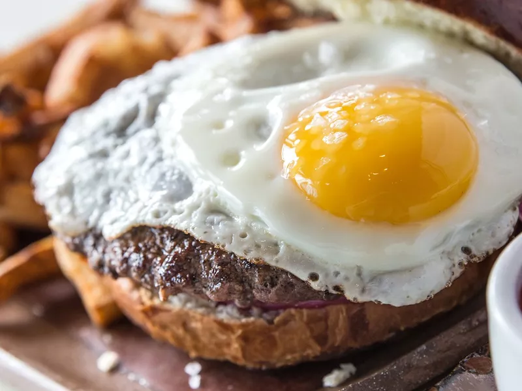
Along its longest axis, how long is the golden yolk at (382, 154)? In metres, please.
about 0.040 metres
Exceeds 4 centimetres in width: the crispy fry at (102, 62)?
no
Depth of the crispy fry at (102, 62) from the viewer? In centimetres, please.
about 28.4 centimetres
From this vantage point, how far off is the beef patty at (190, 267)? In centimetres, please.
about 19.2 centimetres
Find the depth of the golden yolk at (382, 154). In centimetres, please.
about 18.4 centimetres
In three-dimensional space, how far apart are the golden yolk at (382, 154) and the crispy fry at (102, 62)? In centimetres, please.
about 12.9 centimetres
